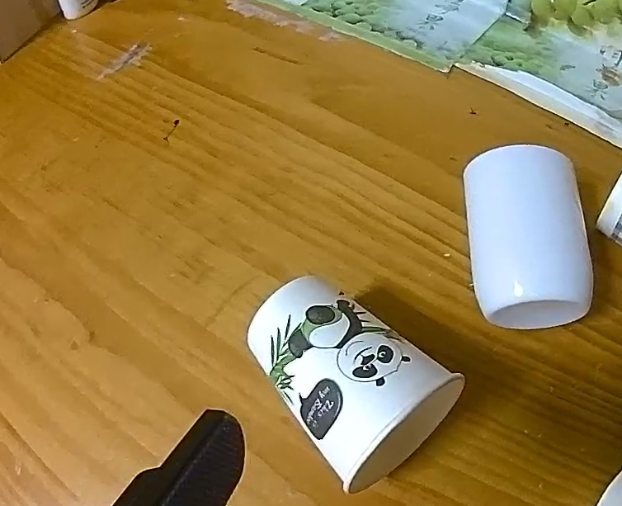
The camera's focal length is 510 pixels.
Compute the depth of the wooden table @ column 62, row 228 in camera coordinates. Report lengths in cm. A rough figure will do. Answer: In this image, the depth of the wooden table @ column 62, row 228 is roughly 33 cm.
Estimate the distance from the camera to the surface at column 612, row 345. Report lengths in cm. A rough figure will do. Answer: The distance from the camera to the surface at column 612, row 345 comes out to 25 cm.
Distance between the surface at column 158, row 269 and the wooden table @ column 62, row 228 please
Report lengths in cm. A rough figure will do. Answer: The vector from the surface at column 158, row 269 to the wooden table @ column 62, row 228 has a length of 9 cm.
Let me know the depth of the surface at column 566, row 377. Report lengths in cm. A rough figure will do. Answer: The camera sees the surface at column 566, row 377 at a depth of 24 cm.
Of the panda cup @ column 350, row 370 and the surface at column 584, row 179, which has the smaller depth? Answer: When the panda cup @ column 350, row 370 and the surface at column 584, row 179 are compared by distance to the camera, the closer is the panda cup @ column 350, row 370.
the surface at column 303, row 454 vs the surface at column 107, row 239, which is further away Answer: Looking at the surface at column 303, row 454 and the surface at column 107, row 239, the one further back is the surface at column 107, row 239.
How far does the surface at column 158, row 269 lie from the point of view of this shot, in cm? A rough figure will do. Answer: The camera is separated from the surface at column 158, row 269 by 30 cm.
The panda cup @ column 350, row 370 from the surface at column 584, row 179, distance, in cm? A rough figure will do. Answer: The Euclidean distance from the panda cup @ column 350, row 370 to the surface at column 584, row 179 measures 22 cm.
